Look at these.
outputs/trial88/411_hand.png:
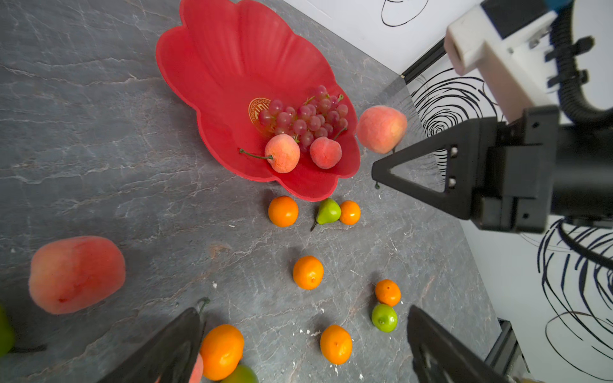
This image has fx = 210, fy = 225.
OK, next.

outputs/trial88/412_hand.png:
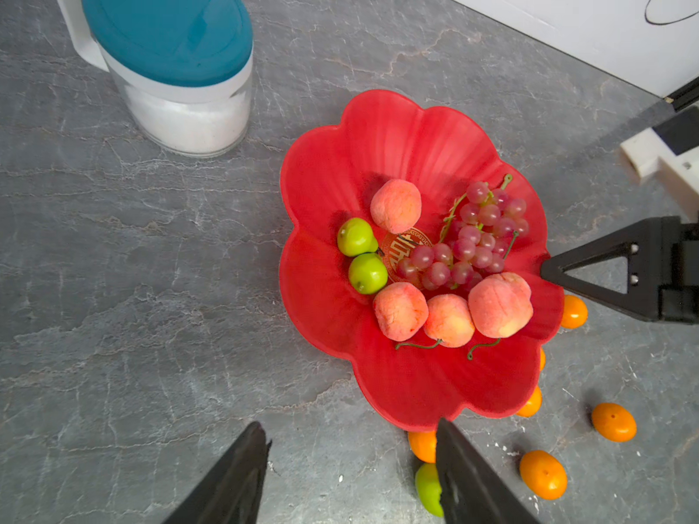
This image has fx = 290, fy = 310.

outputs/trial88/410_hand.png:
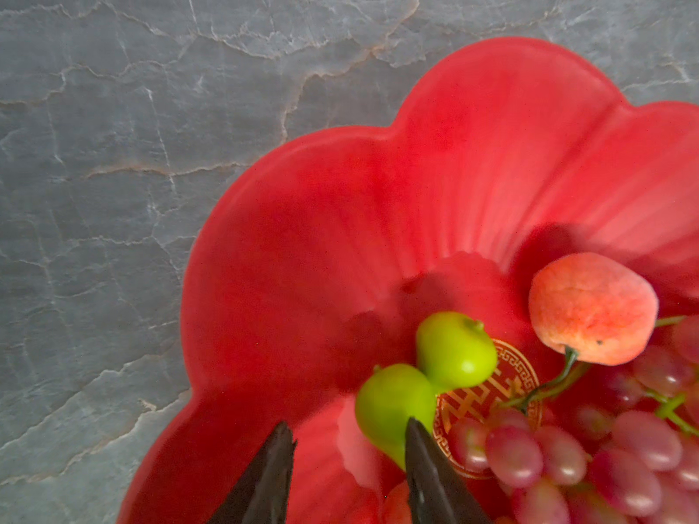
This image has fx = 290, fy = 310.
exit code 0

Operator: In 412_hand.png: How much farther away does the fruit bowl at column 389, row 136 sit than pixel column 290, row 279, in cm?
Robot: The depth gap between pixel column 290, row 279 and the farther fruit bowl at column 389, row 136 is 8.1 cm.
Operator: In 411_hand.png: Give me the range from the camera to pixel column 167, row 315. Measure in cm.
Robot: Pixel column 167, row 315 appears at a camera distance of 16.5 cm.
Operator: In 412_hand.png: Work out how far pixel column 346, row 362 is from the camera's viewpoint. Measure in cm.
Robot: Pixel column 346, row 362 appears at a camera distance of 22.9 cm.
